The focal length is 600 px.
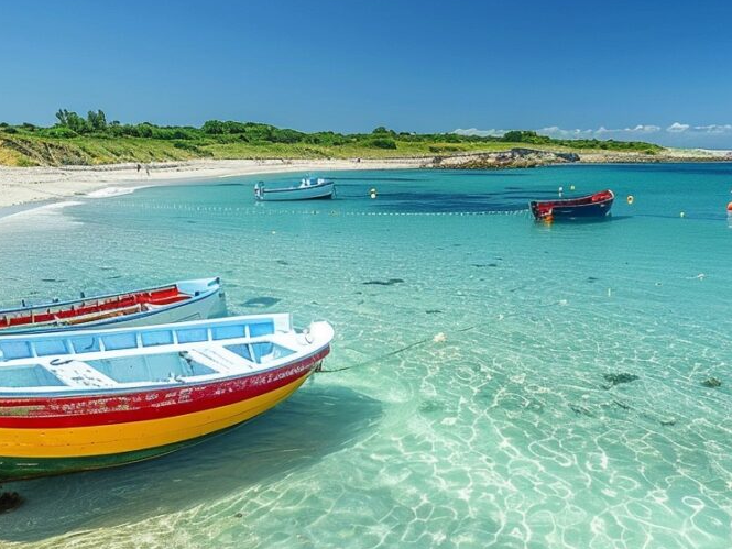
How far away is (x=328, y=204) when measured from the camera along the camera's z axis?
179 feet

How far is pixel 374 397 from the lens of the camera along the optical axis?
1198 cm

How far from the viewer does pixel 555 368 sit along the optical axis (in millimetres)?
13193

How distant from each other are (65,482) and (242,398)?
2.68 metres

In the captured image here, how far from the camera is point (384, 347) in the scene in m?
14.9

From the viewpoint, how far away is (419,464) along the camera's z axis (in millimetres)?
9416

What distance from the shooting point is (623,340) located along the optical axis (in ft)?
48.9

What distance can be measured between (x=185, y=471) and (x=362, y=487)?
2.68 m

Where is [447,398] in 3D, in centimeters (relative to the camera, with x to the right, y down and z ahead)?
(164, 250, 1182)

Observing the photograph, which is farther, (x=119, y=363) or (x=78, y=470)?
(x=119, y=363)

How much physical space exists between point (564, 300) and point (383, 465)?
11610 mm

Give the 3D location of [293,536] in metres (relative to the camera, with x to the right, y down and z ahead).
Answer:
(-0.91, 3.37, 7.71)

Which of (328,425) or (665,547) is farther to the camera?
(328,425)

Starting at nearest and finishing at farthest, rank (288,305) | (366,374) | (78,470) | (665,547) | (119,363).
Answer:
(665,547), (78,470), (119,363), (366,374), (288,305)

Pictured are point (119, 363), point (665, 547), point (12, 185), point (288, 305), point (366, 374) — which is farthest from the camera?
point (12, 185)

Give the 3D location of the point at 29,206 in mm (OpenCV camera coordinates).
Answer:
(-24052, -4762, 46570)

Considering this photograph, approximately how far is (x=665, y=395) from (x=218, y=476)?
8534 millimetres

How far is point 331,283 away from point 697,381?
13.2m

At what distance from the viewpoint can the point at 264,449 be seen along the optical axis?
994 cm

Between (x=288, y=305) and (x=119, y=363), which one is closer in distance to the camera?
(x=119, y=363)

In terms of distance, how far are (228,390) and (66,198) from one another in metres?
50.9

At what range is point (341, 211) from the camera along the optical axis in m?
48.5

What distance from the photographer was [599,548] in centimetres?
721
